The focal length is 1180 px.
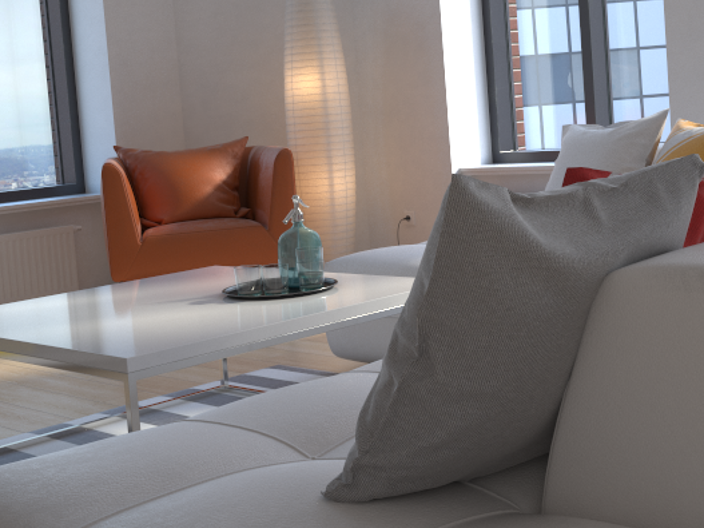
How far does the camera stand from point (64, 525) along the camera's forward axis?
63.2 inches

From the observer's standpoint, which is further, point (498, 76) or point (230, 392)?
point (498, 76)

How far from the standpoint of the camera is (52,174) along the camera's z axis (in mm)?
6581

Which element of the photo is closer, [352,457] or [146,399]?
[352,457]

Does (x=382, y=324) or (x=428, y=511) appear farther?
(x=382, y=324)

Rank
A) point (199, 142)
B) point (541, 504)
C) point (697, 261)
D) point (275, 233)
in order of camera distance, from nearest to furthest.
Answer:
point (697, 261)
point (541, 504)
point (275, 233)
point (199, 142)

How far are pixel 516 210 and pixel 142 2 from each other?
535 cm

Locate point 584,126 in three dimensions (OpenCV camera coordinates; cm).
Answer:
(88, -52, 447)

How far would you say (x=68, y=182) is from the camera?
21.6 ft

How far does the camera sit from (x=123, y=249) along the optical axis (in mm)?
5324

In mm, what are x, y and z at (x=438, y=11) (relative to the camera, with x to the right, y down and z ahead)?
(450, -1310, 6078)

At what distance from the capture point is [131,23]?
6.35 metres

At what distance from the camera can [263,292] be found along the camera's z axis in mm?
3359

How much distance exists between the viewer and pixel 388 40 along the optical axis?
6363mm

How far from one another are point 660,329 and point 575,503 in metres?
0.27

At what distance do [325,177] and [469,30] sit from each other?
111 cm

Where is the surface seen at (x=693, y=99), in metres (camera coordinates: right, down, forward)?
(1.50, -0.72, 5.13)

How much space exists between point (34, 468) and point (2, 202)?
4677 mm

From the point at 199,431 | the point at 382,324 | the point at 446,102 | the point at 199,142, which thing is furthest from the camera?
the point at 199,142

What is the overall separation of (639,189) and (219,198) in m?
4.27

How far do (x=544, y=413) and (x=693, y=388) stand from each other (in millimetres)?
217

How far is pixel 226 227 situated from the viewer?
5444 millimetres

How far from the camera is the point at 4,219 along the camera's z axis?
6.05 meters
